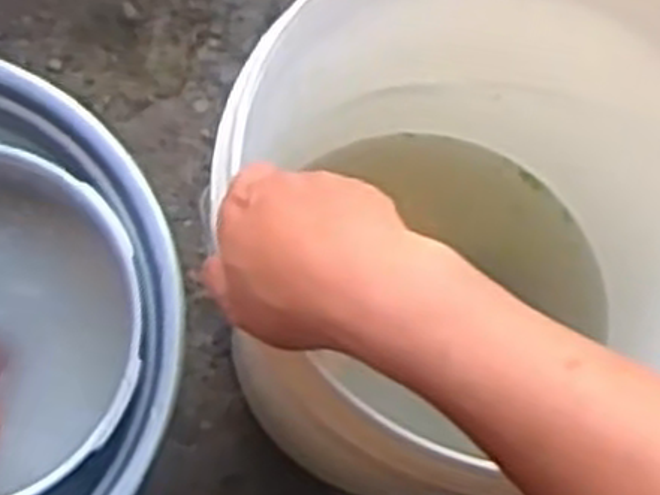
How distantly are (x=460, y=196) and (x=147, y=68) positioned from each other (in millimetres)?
309

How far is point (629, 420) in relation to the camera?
414 mm

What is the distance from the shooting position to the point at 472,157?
2.854 ft

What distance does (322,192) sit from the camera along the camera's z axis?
517 millimetres

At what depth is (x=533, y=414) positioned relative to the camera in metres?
0.418

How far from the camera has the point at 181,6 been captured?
39.23 inches

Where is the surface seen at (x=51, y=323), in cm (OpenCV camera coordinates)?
(-20.9, 5.7, 82.1)

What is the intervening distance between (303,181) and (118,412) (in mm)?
263

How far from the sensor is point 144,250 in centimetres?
75.6

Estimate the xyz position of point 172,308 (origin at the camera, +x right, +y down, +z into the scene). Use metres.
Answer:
(-0.107, 0.042, 0.749)

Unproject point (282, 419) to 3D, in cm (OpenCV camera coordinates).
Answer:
(-3.8, 13.4, 87.1)

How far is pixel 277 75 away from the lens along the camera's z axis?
626 mm

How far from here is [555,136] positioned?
2.607ft

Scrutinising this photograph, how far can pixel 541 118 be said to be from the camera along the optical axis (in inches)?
30.98

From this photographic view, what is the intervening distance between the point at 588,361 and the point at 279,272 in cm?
12.9

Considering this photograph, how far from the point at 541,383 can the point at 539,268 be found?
1.545ft

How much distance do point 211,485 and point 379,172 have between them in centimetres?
27.7

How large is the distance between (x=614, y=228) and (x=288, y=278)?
0.391 metres
